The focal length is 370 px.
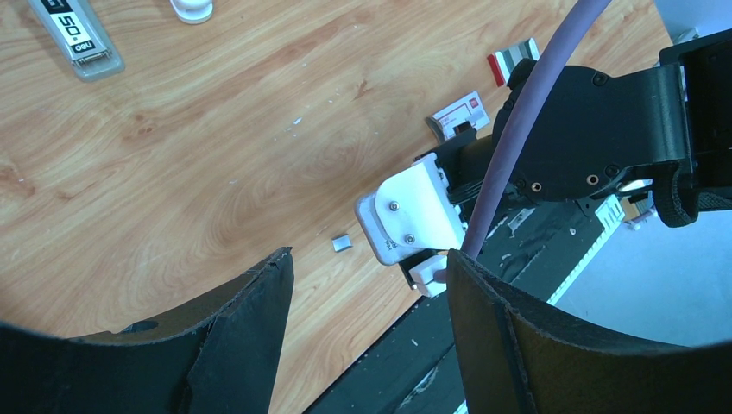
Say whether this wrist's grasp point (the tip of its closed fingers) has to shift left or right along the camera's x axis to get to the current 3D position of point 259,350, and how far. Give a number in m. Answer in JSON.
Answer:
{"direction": "left", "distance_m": 0.030}

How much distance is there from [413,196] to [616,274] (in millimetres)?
442

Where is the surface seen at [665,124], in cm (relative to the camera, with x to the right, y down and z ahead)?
(10.5, -3.1, 13.2)

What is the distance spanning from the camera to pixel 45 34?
269 millimetres

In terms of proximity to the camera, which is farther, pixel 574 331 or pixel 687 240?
pixel 687 240

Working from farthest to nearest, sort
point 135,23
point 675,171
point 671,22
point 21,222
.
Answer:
point 671,22
point 135,23
point 21,222
point 675,171

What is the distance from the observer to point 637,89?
0.134 metres

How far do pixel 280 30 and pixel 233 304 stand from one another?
0.315 m

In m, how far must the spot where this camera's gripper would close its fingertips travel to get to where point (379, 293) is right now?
0.225

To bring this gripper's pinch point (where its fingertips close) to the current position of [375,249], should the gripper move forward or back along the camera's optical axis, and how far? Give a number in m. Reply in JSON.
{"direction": "forward", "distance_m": 0.055}

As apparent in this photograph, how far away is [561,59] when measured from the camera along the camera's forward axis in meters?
0.100

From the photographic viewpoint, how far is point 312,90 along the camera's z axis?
347 mm

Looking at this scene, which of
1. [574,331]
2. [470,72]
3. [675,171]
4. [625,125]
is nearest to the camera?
[574,331]

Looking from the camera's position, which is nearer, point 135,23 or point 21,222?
point 21,222

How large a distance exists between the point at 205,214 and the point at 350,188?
13.0cm

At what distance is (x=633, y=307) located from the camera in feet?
1.678

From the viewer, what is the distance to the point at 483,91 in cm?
42.7

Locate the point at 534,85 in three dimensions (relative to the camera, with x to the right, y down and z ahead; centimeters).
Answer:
(4.5, -3.5, 10.3)

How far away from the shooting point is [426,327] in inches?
15.04

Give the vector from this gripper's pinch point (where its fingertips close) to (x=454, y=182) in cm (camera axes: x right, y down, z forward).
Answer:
(5.7, -3.6, 10.4)

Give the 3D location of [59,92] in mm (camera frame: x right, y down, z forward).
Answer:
(-230, -87, 271)

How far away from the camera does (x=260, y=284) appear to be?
0.336 feet

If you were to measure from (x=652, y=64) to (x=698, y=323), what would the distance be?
407 millimetres

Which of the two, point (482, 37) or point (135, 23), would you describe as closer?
point (135, 23)

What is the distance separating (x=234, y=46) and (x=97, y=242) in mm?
193

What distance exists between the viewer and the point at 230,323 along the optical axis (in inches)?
3.19

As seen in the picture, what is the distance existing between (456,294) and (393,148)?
26.4 centimetres
